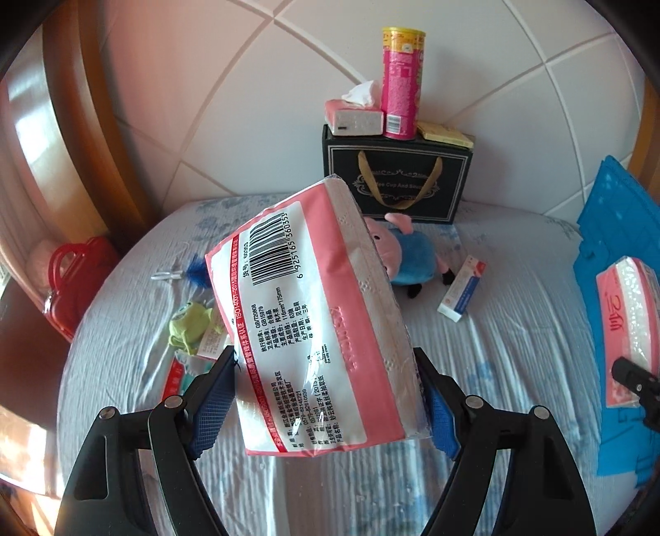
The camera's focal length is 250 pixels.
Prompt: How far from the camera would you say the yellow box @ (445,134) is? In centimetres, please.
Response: 38.4

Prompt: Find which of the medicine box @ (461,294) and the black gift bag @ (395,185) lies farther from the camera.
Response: black gift bag

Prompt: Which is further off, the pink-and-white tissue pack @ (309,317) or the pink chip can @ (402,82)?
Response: pink chip can

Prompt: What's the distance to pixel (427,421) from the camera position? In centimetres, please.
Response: 7.9

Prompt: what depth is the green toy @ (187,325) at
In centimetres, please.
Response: 32.3

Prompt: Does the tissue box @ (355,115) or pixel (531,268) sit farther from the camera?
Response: pixel (531,268)

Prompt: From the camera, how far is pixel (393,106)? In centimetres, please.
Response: 33.5

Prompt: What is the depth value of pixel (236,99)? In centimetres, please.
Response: 42.8

